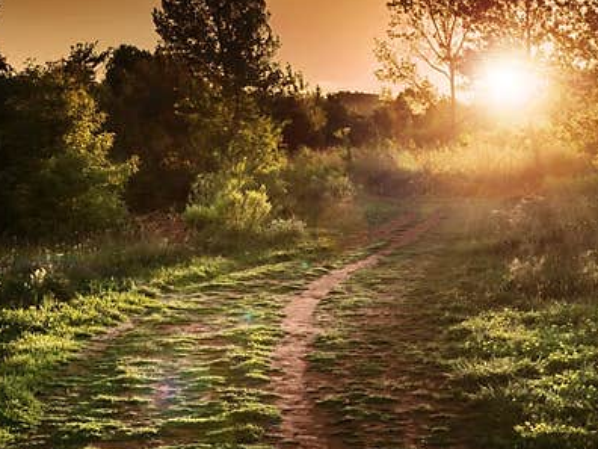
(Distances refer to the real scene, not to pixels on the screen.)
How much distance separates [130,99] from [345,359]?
36.1 metres

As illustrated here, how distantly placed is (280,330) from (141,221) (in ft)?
36.3

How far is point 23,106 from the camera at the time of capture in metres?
20.0

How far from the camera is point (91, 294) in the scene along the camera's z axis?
12.8 meters

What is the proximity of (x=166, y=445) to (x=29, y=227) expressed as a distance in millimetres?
13791

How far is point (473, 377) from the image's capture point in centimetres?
868

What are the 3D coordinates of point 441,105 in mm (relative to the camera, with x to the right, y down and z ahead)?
(9530, -7920, 49161)

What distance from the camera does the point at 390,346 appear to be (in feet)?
33.7

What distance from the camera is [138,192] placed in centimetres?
3442

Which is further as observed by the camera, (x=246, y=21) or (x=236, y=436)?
(x=246, y=21)

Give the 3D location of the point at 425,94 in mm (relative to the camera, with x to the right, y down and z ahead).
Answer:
(7977, -8176, 46604)

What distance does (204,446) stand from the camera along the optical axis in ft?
22.5

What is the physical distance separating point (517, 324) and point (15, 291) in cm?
822

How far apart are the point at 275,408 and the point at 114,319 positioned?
15.6 feet

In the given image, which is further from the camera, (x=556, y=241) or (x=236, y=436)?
(x=556, y=241)

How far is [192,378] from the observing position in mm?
8900

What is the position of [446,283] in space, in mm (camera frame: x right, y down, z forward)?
(2869, 1165, 14120)

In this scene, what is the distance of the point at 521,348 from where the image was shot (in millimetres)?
9496

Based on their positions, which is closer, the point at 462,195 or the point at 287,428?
the point at 287,428

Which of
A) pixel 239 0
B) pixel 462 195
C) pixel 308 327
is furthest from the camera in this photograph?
pixel 239 0

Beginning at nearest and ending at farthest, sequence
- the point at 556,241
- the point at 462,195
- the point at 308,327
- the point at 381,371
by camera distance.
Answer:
1. the point at 381,371
2. the point at 308,327
3. the point at 556,241
4. the point at 462,195

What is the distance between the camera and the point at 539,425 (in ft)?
22.8

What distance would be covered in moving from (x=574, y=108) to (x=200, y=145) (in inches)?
639
